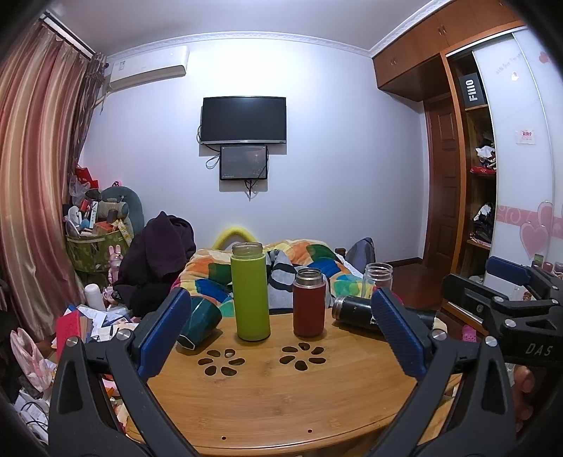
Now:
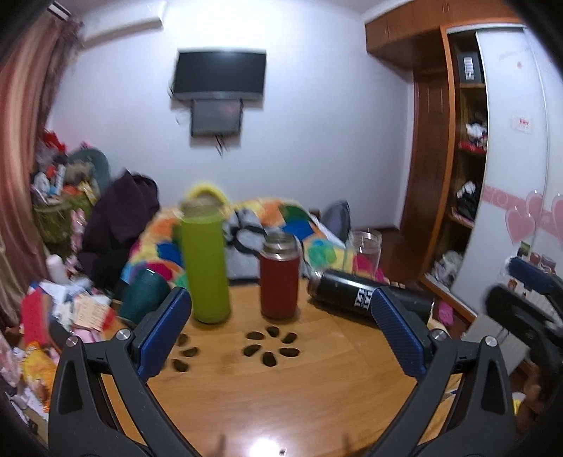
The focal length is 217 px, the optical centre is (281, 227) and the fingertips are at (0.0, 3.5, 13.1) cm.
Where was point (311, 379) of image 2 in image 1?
[334, 378]
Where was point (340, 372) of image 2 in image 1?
[358, 374]
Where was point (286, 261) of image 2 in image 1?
[314, 289]
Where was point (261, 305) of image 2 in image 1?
[294, 326]
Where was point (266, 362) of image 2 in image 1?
[298, 368]
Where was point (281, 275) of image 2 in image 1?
[310, 300]
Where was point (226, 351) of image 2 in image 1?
[266, 360]
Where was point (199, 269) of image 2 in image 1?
[247, 297]
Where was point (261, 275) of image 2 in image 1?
[294, 302]
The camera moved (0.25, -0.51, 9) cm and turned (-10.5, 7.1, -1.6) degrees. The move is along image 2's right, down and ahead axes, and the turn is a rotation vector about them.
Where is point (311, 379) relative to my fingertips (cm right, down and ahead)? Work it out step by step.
In image 1: (334, 378)
Lens distortion: too large to triangulate
Depth by eye ≈ 20.8 cm
Right of the camera ≈ 3.5 cm
Down from the camera ≈ 17.9 cm
Offset = (right, down, depth) - fingertips = (3.5, 17.9, 20.8) - (0.0, 3.5, 13.1) = (3.5, 14.4, 7.7) cm
Between the fingers? no
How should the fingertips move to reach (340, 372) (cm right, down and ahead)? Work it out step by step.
In image 1: (358, 374)
Lens distortion: too large to triangulate
Depth by eye ≈ 21.5 cm
Right of the camera ≈ 7.2 cm
Down from the camera ≈ 17.9 cm
Offset = (right, down, depth) - fingertips = (7.2, 17.9, 21.5) - (0.0, 3.5, 13.1) = (7.2, 14.4, 8.4) cm
Between the fingers? no
